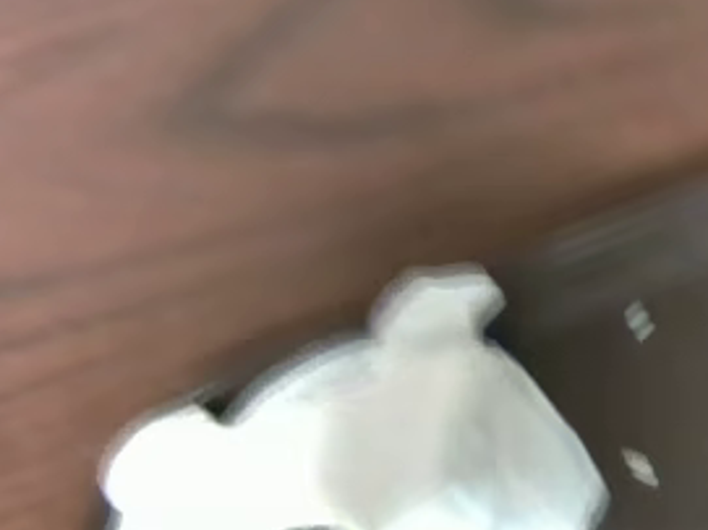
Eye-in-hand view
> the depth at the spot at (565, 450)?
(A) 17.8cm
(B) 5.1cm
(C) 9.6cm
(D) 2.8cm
A
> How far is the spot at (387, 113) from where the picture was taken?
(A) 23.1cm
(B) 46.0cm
A
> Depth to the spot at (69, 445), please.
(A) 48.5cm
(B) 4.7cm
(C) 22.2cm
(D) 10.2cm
C
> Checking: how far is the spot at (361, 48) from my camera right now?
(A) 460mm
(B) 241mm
B
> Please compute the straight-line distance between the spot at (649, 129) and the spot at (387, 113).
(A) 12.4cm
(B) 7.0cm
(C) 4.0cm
B
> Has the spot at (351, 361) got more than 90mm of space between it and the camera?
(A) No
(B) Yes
B
